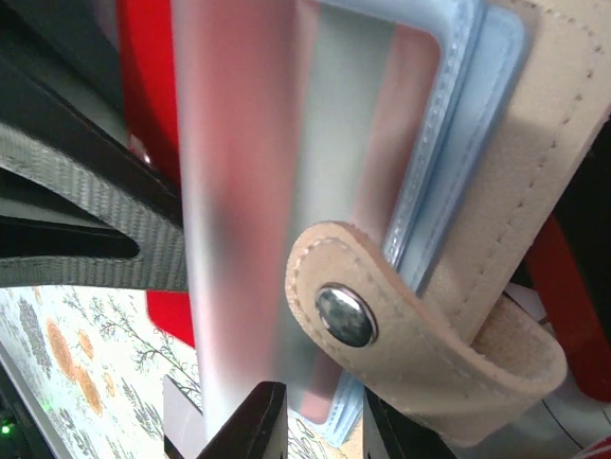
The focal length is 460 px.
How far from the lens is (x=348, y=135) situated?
6.9 centimetres

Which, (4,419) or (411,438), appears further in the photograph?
(4,419)

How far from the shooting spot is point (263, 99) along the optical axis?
0.073 meters

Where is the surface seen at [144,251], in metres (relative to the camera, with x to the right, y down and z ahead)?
(-0.031, 0.004, 0.090)

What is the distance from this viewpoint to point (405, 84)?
0.061m

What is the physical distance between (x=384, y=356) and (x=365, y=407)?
0.082 ft

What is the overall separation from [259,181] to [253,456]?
0.043 m

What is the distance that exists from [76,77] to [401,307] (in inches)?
2.96

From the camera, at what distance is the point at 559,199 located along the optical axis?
2.38 inches

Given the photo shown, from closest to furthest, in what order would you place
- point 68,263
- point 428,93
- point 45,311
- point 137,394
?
point 428,93 < point 68,263 < point 137,394 < point 45,311

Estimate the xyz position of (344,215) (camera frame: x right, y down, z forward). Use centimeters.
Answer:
(0.6, -0.2, 7.4)

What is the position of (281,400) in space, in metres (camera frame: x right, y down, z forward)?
(-0.005, 0.032, 0.085)

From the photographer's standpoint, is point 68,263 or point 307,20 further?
point 68,263

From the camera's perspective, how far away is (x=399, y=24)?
0.059 meters

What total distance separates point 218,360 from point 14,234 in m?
0.050

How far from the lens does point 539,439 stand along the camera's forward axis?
73mm

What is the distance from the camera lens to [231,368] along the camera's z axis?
98 mm

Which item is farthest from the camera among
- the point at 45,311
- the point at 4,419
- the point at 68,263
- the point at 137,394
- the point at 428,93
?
the point at 4,419

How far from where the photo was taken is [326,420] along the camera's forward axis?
10.0 cm

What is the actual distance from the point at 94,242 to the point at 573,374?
9.0 cm

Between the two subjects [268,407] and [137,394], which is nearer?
[268,407]

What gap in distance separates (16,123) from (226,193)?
0.112ft

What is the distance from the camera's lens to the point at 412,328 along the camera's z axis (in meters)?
0.059
